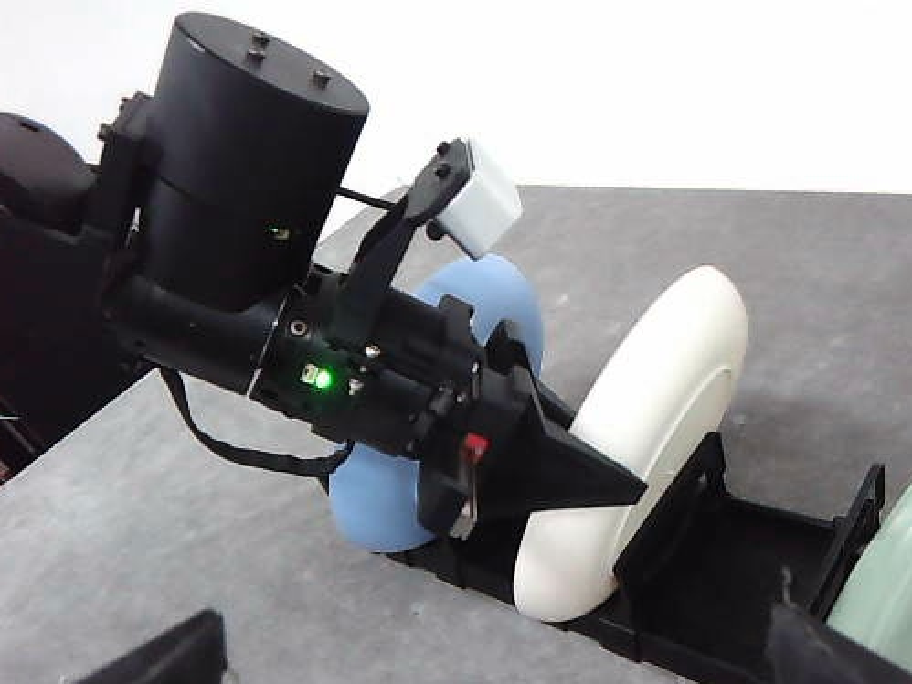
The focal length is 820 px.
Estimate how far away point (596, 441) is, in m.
0.345
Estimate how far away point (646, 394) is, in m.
0.347
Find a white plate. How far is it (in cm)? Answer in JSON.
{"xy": [638, 439], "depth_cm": 34.6}
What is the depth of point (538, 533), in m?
0.373
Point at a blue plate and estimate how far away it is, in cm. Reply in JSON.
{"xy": [377, 503], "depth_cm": 46.5}
